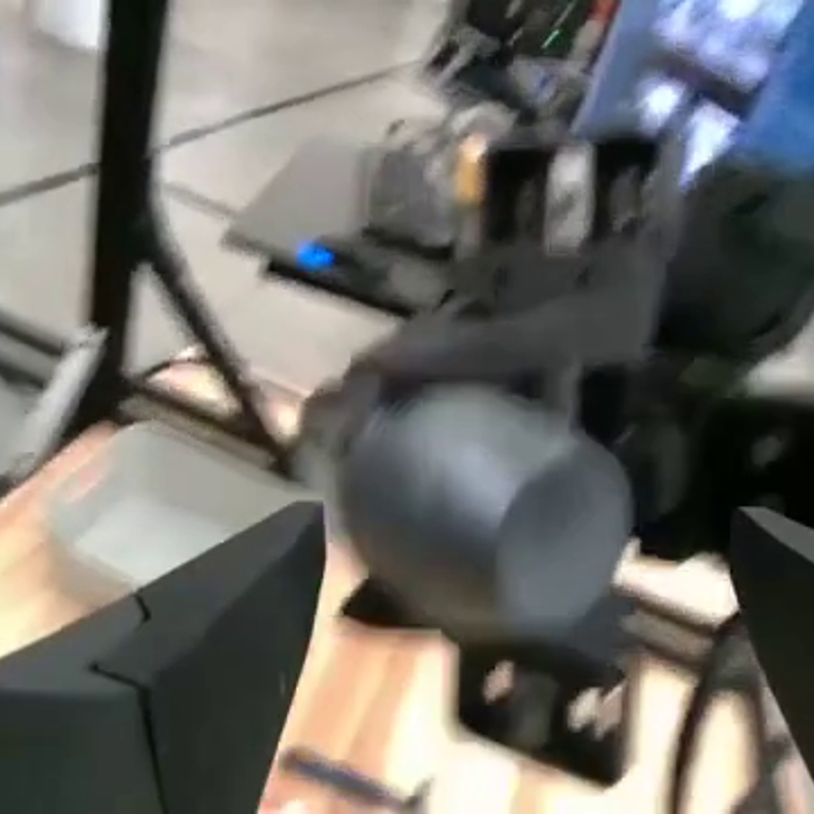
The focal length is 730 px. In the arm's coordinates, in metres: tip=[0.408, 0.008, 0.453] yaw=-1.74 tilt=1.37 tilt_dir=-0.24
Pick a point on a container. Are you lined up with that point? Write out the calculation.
Container: pixel (482, 532)
Going straight down, the gripper lands at: (507, 576)
Error right in the image ≈ -0.005 m
Error up in the image ≈ 0.004 m
Image right, in the arm's axes = (cos(yaw), sin(yaw)) = (cos(-1.74), sin(-1.74)) = (-0.168, -0.986)
Image up, in the arm's axes = (-sin(yaw), cos(yaw)) = (0.986, -0.168)
Move = error right · image right + error up · image up = -0.005 · (-0.168, -0.986) + 0.004 · (0.986, -0.168) = (0.005, 0.004) m
Goal = tip + move = (0.408, 0.008) + (0.005, 0.004) = (0.413, 0.012) m
Length of the move = √(0.005² + 0.004²) = 0.006 m
Lined up (within 0.02 m)? 0.006 < 0.02, so yes
